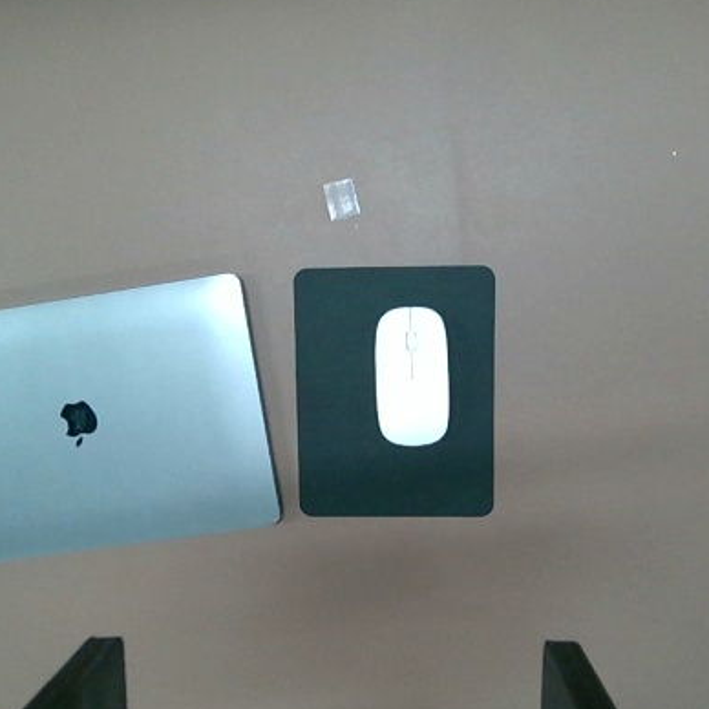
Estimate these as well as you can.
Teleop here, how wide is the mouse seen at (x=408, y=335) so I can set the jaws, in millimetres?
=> around 60mm
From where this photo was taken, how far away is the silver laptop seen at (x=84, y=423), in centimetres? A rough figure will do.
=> around 59cm
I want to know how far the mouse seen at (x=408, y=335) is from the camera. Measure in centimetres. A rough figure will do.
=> around 58cm
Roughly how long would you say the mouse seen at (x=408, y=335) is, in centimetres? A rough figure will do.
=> around 11cm
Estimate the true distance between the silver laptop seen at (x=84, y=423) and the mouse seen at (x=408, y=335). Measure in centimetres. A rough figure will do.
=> around 28cm
